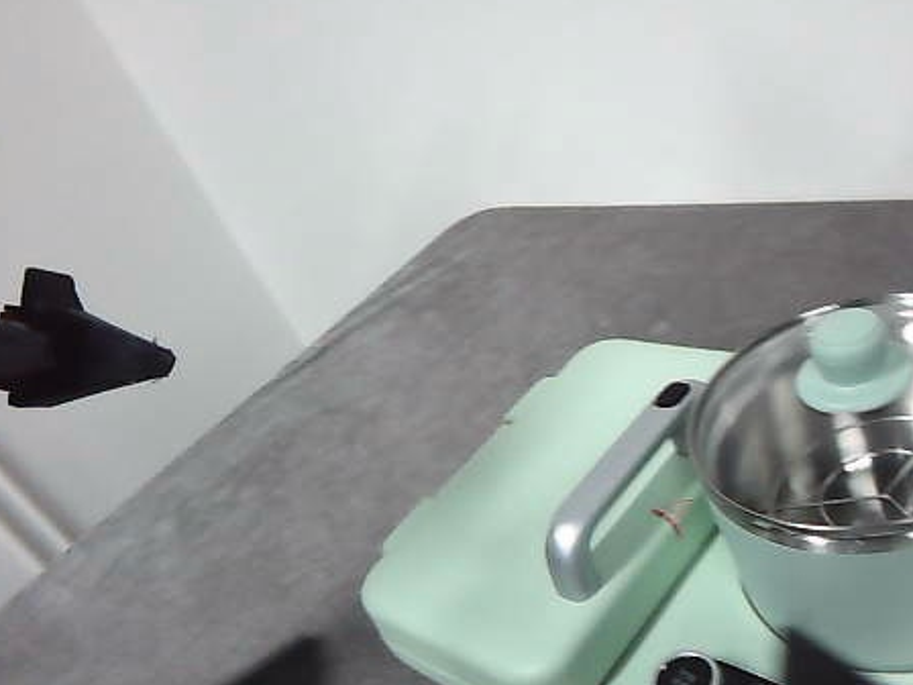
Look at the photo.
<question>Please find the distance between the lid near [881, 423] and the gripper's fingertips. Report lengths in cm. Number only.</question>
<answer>31</answer>
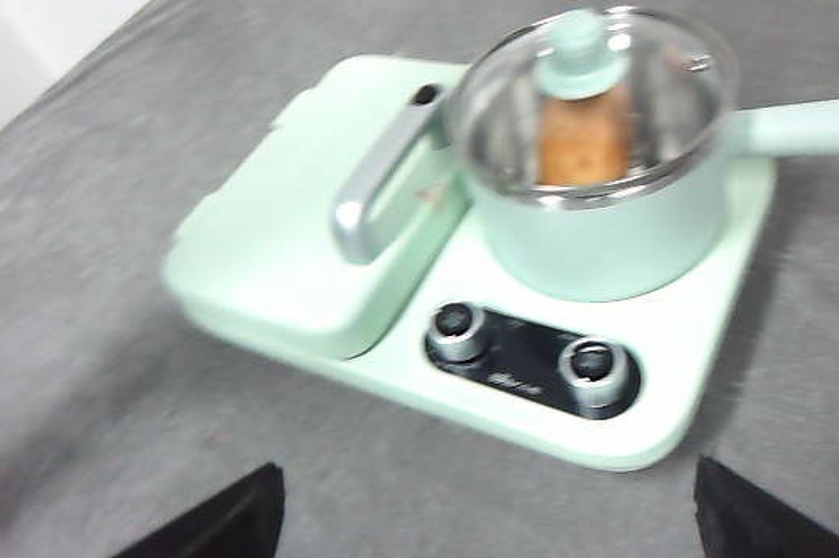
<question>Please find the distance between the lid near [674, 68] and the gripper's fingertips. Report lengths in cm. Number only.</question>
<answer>34</answer>
